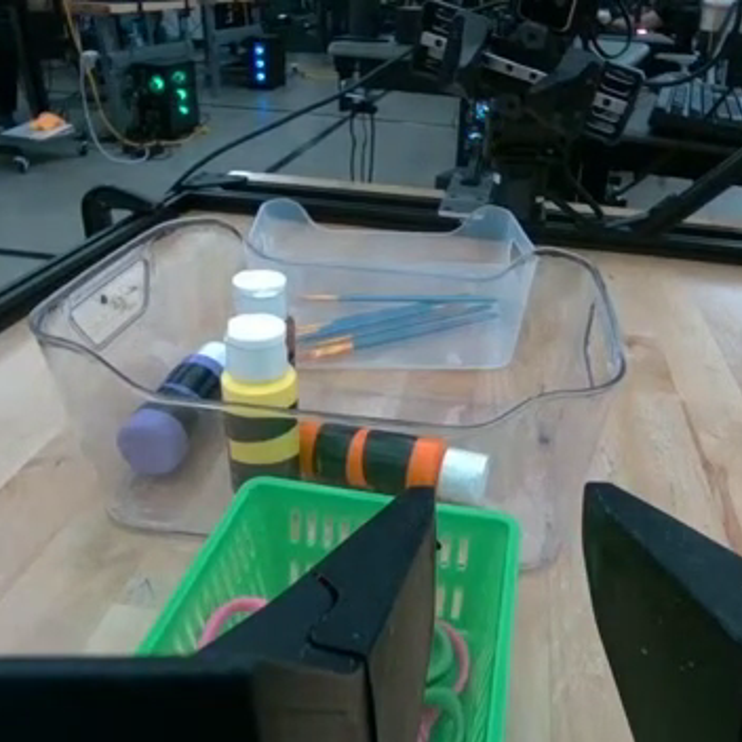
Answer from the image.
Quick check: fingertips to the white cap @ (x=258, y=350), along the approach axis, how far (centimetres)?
Around 18.6 centimetres forward.
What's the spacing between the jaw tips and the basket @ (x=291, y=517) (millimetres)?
Around 188 millimetres to the basket @ (x=291, y=517).
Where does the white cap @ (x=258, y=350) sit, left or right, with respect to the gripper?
Hmm, left.
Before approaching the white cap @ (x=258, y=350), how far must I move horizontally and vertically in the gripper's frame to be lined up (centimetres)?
You'd move 8.9 centimetres left and 3.1 centimetres down.
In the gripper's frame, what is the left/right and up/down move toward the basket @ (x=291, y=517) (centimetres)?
It's 7.1 centimetres left and 9.1 centimetres down in the gripper's frame.
